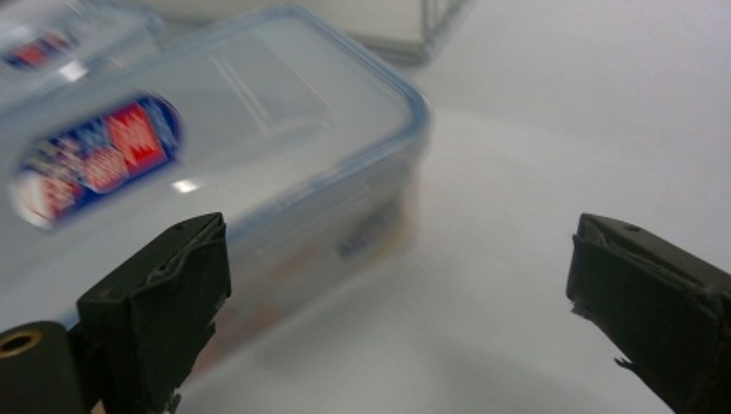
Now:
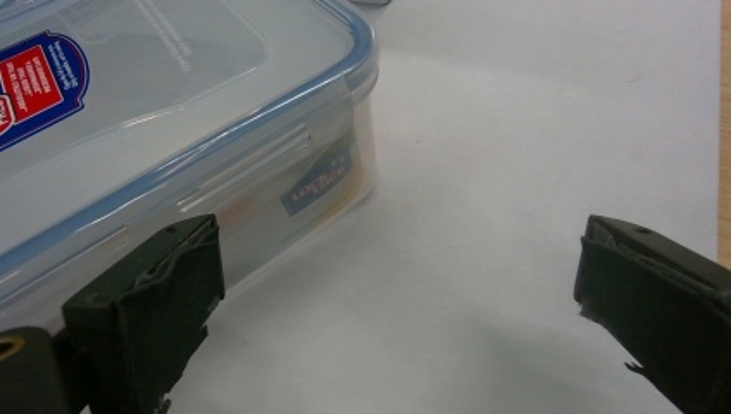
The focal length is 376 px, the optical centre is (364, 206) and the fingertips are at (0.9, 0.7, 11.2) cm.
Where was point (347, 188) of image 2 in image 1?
[395, 238]
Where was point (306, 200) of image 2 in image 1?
[357, 247]
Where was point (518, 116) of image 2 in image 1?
[549, 171]
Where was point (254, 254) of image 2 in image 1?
[307, 293]
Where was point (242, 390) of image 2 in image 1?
out of view
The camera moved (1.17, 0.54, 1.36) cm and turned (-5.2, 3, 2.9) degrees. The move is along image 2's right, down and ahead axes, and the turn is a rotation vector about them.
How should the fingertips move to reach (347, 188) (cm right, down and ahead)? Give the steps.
Match in image 1: (395, 238)
Lens distortion: small
Corrected for the turn = (395, 238) rotated by (5.2, -3, -2.9) degrees = (376, 203)
Parallax in x = 376 - 347 = 29 px
Pixels from centre = 376 - 364 = 12 px
Depth = (focal length × move right - pixels from centre × move ahead) / parallax = (376 × 1.17 - 12 × 1.36) / 29 = (439.92 - 16.32) / 29 = 423.6 / 29 = 14.6 cm
Right of the camera = (x - centre x) × depth / focal length = (347 - 364) × 14.6 / 376 = -0.7 cm
Down from the camera = (y - centre y) × depth / focal length = (188 - 206) × 14.6 / 376 = -0.7 cm
From the fingertips = (right, down, depth) - fingertips = (-0.7, -0.7, 14.6) - (0.9, 0.7, 11.2) = (-1.6, -1.4, 3.4) cm
Between the fingers? no
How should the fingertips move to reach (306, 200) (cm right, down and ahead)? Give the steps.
Match in image 1: (357, 247)
Lens distortion: small
Corrected for the turn = (357, 247) rotated by (5.2, -3, -2.9) degrees = (339, 214)
Parallax in x = 339 - 306 = 33 px
Pixels from centre = 339 - 364 = -25 px
Depth = (focal length × move right - pixels from centre × move ahead) / parallax = (376 × 1.17 - (-25) × 1.36) / 33 = (439.92 - (-34)) / 33 = 473.92 / 33 = 14.4 cm
Right of the camera = (x - centre x) × depth / focal length = (306 - 364) × 14.4 / 376 = -2.2 cm
Down from the camera = (y - centre y) × depth / focal length = (200 - 206) × 14.4 / 376 = -0.2 cm
From the fingertips = (right, down, depth) - fingertips = (-2.2, -0.2, 14.4) - (0.9, 0.7, 11.2) = (-3.1, -0.9, 3.2) cm
Between the fingers? no
